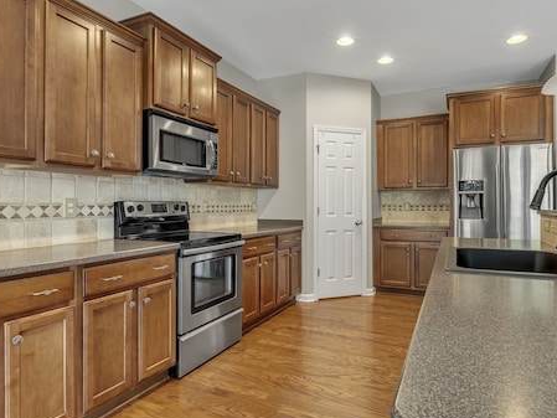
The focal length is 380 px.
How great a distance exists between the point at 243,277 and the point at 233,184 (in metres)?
0.97

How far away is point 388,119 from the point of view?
195 inches

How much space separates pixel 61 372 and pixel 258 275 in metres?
1.89

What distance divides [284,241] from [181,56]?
6.65 ft

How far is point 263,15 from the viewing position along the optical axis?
305cm

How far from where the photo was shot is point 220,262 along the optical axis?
281 cm

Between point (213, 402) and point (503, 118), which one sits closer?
point (213, 402)

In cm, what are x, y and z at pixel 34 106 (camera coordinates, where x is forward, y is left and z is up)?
(189, 123, 52)

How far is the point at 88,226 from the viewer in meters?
2.48

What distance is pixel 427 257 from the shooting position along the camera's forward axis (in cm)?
451

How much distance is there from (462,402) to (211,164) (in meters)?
2.79

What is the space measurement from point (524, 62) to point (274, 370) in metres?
4.04

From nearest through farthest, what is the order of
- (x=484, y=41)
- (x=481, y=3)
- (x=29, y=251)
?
(x=29, y=251)
(x=481, y=3)
(x=484, y=41)

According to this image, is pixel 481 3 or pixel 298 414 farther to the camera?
pixel 481 3

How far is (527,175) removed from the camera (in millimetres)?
3900

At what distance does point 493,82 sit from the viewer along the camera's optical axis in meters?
4.62

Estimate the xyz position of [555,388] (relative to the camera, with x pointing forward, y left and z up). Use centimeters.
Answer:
(50, -37, -24)

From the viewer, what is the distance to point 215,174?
313 centimetres

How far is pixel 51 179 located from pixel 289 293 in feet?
8.35

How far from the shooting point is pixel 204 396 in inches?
87.2

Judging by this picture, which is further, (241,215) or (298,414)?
(241,215)

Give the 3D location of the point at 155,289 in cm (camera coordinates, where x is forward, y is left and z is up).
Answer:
(224, 73, -48)

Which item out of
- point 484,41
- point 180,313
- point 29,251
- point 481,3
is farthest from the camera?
point 484,41
